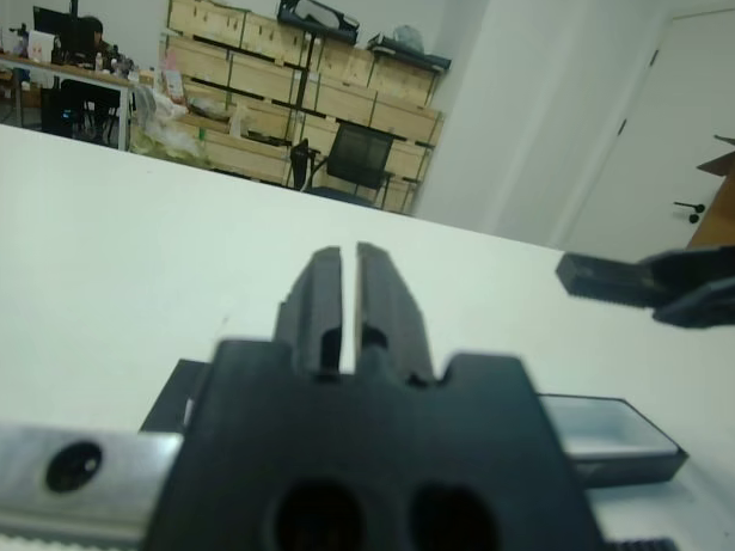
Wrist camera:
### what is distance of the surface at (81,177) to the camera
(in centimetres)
Approximately 41.5 centimetres.

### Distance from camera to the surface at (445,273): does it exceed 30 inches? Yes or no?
No.

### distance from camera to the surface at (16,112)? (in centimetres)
Approximately 268.7 centimetres.

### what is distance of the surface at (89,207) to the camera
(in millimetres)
Approximately 340 millimetres.

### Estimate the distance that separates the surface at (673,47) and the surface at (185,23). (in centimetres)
Approximately 326.6 centimetres.

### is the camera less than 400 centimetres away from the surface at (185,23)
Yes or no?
Yes.

